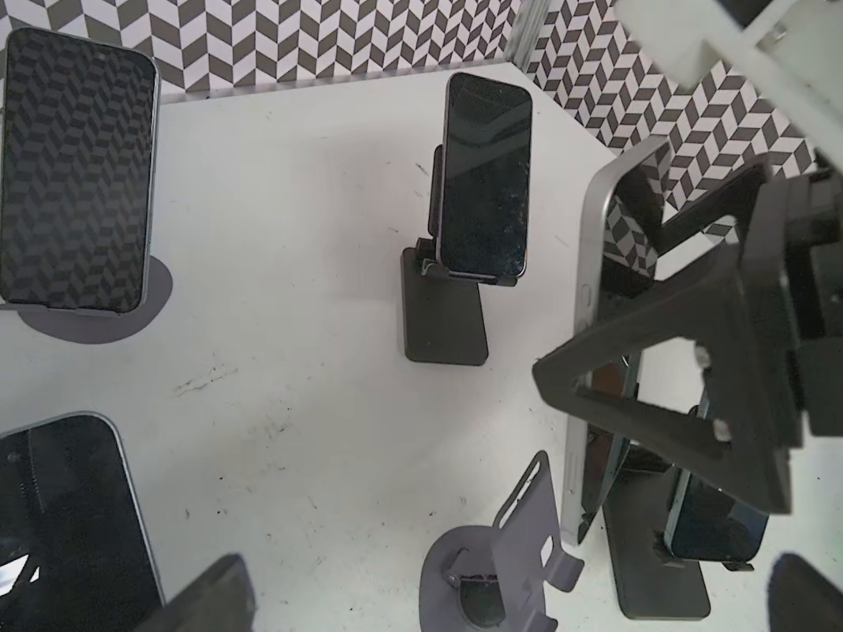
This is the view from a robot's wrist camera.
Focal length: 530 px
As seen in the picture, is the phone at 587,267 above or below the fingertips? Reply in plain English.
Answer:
In the picture, the phone at 587,267 is above the fingertips.
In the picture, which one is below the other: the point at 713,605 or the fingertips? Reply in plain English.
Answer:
The point at 713,605 appears below the fingertips in the picture.
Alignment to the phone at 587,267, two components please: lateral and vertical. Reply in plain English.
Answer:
Along its own axes, the gripper should go toward the phone at 587,267 by 3.4 cm right and 0.8 cm up.
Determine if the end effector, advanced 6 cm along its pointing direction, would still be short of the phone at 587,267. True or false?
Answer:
True.
